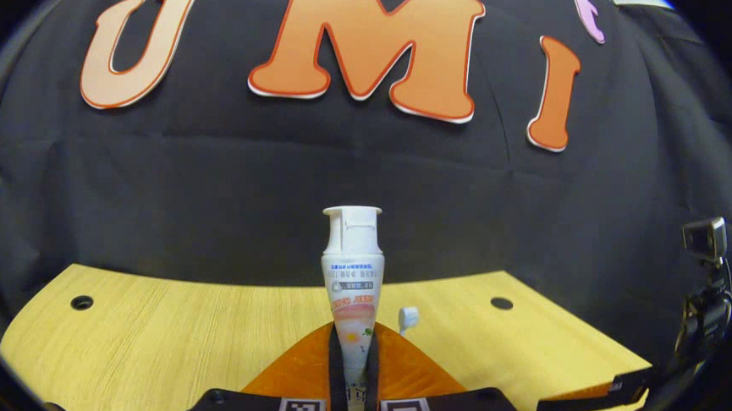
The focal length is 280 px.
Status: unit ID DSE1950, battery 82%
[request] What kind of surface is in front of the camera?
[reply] A light wooden tabletop
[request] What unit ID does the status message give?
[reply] The unit ID is DSE1950.
[request] Estimate depth: the white toothpaste tube at (353,280). Use a full sentence.
[reply] The estimated depth of the white toothpaste tube at (353,280) from the camera is 114 millimeters.
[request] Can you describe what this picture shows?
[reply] A gripper with orange fingers holds a white tube upright in front of a light wooden table and a black cloth backdrop decorated with large cut-out letters.
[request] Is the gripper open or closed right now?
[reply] Closed around an object
